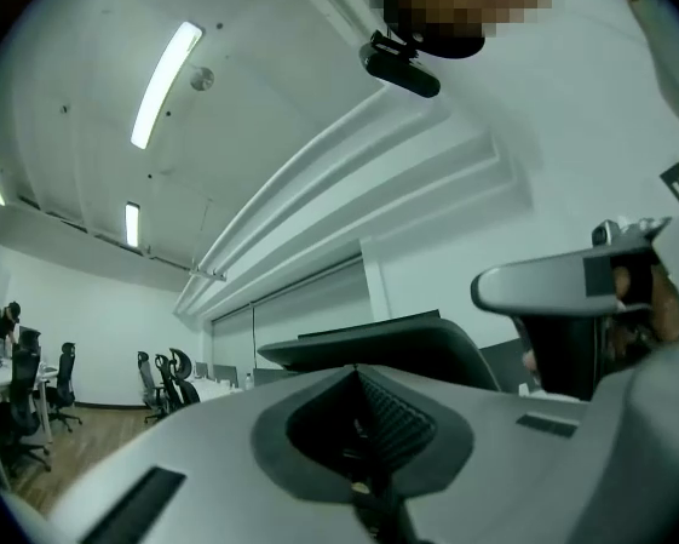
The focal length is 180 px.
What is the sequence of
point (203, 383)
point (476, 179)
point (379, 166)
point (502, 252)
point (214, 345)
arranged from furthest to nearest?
1. point (214, 345)
2. point (203, 383)
3. point (379, 166)
4. point (476, 179)
5. point (502, 252)

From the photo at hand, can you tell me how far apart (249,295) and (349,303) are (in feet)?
4.439

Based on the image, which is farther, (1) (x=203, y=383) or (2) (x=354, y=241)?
(1) (x=203, y=383)

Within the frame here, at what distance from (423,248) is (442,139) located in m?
0.639

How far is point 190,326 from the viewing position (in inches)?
126.34

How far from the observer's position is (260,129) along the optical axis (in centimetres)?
152.5

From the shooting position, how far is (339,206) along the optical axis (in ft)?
3.786

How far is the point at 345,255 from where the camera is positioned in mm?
1339

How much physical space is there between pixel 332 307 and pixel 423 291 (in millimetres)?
744

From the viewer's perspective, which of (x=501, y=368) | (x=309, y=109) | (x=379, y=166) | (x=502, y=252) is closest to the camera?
(x=501, y=368)

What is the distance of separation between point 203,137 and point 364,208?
1.960m

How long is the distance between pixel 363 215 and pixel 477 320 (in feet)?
3.001

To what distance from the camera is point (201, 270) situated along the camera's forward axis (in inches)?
66.98

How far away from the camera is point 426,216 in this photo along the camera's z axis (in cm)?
93.1

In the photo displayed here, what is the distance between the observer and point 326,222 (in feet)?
4.128

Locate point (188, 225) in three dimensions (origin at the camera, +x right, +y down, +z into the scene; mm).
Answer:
(-2587, -783, 2601)

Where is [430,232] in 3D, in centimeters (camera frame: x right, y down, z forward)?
(48.7, -21.7, 90.3)

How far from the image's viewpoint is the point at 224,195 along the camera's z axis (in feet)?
7.226

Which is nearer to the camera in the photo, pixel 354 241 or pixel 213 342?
pixel 354 241

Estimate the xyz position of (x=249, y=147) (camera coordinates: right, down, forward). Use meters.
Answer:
(-0.996, -1.364, 1.682)

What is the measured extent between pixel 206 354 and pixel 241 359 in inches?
50.34

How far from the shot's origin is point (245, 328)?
222.7 cm
